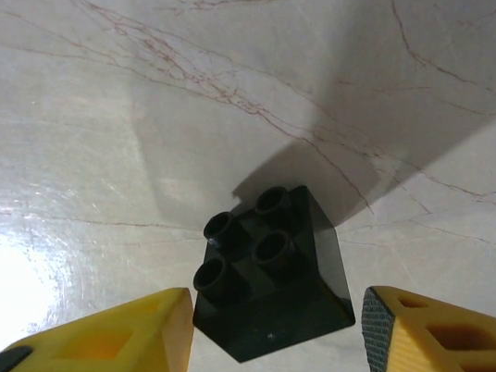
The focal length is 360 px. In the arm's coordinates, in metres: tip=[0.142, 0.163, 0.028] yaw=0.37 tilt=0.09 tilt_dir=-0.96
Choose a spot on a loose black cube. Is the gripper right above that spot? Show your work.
Loose black cube: pixel (273, 289)
Where the gripper would land: (279, 307)
Gap right in the picture ≈ -0.002 m
Gap up in the picture ≈ 0.018 m
Picture right, in the arm's axes = (cos(yaw), sin(yaw)) = (cos(0.37), sin(0.37)) = (0.932, 0.362)
Picture up, in the arm's axes = (-sin(yaw), cos(yaw)) = (-0.362, 0.932)
Move = gap right * picture right + gap up * picture up = -0.002 * (0.932, 0.362) + 0.018 * (-0.362, 0.932) = (-0.008, 0.016) m
New position = tip + move = (0.142, 0.163) + (-0.008, 0.016) = (0.134, 0.179) m
Length of the move = sqrt((-0.008)^2 + 0.016^2) = 0.018 m
Lined up (within 0.02 m)? 0.018 < 0.02, so yes
